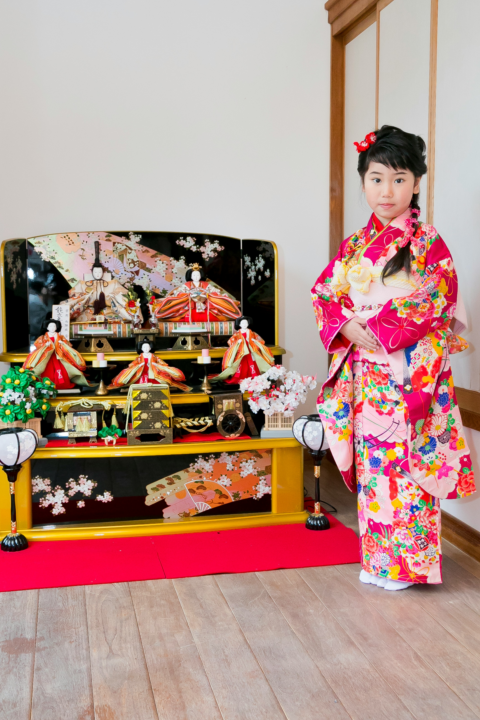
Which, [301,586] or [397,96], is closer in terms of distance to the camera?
[301,586]

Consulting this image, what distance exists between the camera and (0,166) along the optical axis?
3206mm

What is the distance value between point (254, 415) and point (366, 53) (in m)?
1.90

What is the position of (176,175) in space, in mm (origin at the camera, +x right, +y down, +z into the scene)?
(-331, -967, 3402)

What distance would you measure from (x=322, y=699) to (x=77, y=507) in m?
1.35

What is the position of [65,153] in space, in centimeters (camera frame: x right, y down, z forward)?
(-88, -104, 328)

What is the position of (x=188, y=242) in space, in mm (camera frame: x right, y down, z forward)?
(-263, -598, 3314)

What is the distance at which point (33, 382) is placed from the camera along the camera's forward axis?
8.43 ft

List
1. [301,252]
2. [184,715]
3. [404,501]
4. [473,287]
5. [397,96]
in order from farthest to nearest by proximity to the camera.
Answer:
[301,252] → [397,96] → [473,287] → [404,501] → [184,715]

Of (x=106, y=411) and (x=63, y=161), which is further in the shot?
(x=63, y=161)

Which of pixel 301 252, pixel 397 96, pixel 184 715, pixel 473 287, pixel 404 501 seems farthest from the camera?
pixel 301 252

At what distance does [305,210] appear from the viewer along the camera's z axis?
3594 mm

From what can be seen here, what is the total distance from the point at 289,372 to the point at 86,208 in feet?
4.60

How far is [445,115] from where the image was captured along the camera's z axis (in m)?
2.57

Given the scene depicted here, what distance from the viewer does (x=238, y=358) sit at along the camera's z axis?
9.43 feet

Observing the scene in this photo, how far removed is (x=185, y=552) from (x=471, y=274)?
4.86ft

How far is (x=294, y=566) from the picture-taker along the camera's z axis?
89.1 inches

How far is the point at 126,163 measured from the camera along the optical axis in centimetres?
334

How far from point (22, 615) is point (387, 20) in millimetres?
2896

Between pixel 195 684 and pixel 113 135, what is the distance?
2.65 m

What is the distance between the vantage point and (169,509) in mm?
2642

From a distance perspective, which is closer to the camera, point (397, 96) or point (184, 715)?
point (184, 715)

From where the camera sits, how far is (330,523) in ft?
8.85
